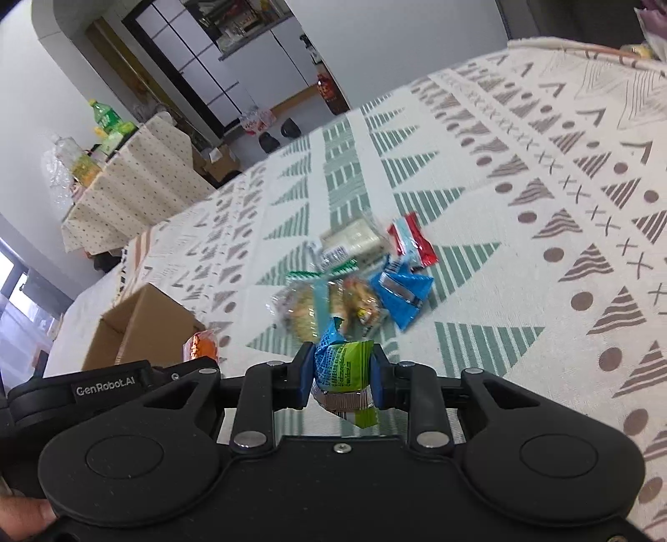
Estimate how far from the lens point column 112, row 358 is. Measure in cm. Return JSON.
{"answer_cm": 33.3}
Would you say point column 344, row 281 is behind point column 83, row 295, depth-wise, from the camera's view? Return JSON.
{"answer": false}
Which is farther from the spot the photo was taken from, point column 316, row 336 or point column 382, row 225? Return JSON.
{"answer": "point column 382, row 225"}
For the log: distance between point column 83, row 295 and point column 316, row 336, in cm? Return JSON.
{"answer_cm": 121.7}
